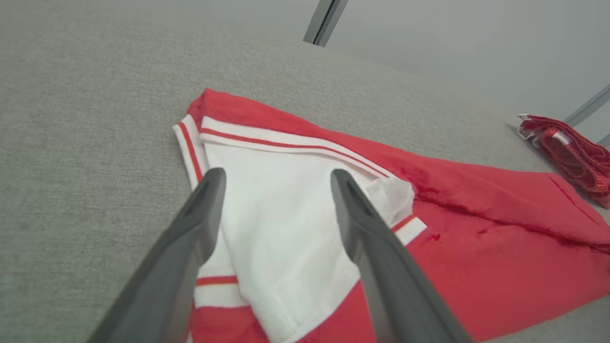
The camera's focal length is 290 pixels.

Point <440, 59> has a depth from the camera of 824 millimeters.
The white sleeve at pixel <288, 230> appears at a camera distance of 164 millimeters.
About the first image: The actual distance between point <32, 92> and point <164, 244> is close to 185 millimeters.
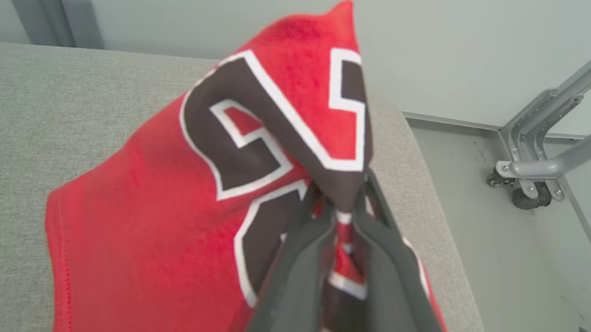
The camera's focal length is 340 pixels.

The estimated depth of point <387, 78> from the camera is 732 millimeters.
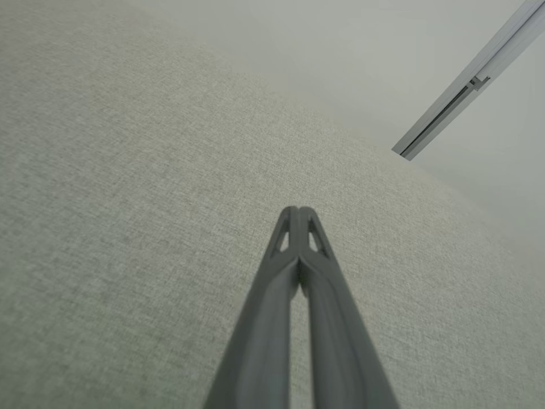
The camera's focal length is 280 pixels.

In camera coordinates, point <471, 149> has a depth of 637 millimeters.
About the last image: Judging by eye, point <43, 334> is 116 millimeters from the camera.
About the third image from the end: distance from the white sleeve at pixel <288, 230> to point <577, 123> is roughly 1447 millimeters
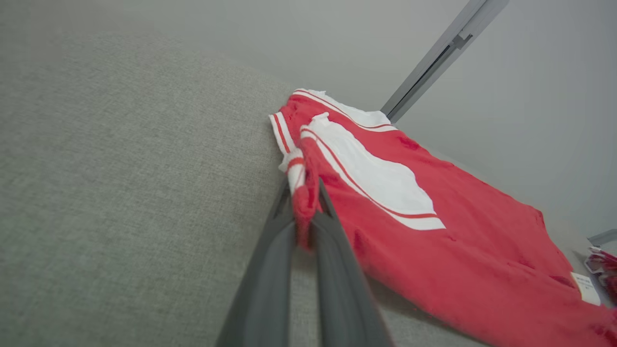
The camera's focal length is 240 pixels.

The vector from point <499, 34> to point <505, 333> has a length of 580 millimeters.
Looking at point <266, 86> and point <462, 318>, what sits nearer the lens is point <462, 318>.
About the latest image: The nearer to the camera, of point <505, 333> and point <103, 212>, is point <103, 212>.
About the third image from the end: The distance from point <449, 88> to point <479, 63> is 85 millimeters.
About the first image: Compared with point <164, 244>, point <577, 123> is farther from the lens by 1049 millimeters.
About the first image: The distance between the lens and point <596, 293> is 269 millimeters.
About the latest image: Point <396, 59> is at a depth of 548 millimeters.
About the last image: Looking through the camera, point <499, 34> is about 485 millimeters away.
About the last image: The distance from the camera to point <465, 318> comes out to 167 millimeters.
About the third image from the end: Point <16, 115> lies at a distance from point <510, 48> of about 801 millimeters.
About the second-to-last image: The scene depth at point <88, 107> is 198 millimeters.
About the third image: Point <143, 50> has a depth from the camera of 280 millimeters.
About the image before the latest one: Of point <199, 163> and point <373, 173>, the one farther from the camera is point <373, 173>.
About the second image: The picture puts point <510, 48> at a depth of 664 millimeters.
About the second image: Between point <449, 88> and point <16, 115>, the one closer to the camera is point <16, 115>.
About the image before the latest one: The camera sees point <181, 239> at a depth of 161 millimeters.
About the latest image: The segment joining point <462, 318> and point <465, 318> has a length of 4 millimeters.
